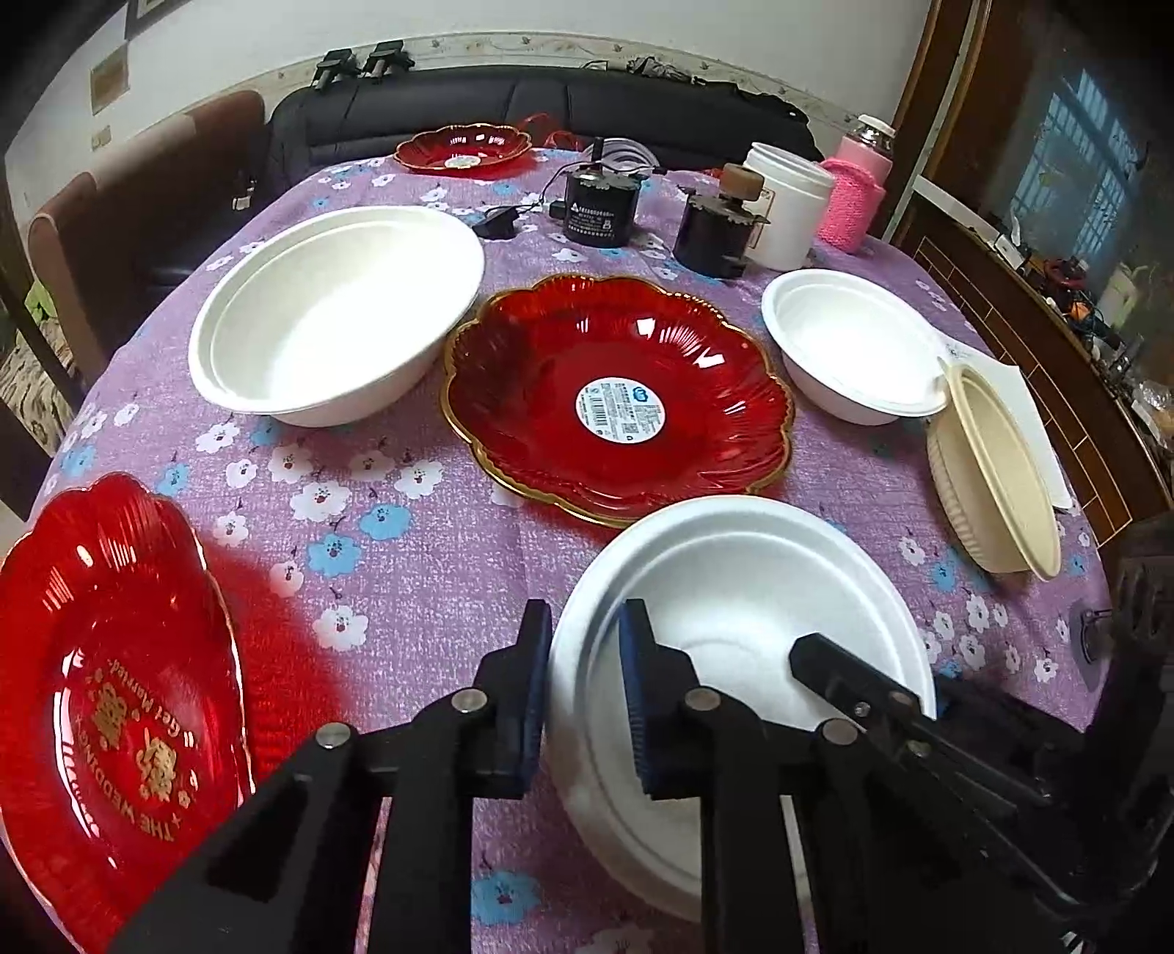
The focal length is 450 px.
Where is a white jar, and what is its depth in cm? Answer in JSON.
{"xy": [789, 202], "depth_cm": 29.3}
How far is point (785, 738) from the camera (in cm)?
7.1
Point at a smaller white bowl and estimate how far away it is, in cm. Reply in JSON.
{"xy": [852, 346], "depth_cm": 26.3}
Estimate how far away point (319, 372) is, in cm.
20.1
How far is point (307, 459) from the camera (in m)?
0.18
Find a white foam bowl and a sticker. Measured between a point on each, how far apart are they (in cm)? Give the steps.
White foam bowl: pixel (749, 588), depth ≈ 15.3 cm
Sticker: pixel (617, 397), depth ≈ 22.3 cm
Difference across the image ≈ 9.3 cm
Depth difference = 22.3 - 15.3 = 7.0 cm
Straight-line distance = sqrt(difference across the image^2 + depth difference^2) = sqrt(9.3^2 + 7.0^2) = 11.6 cm
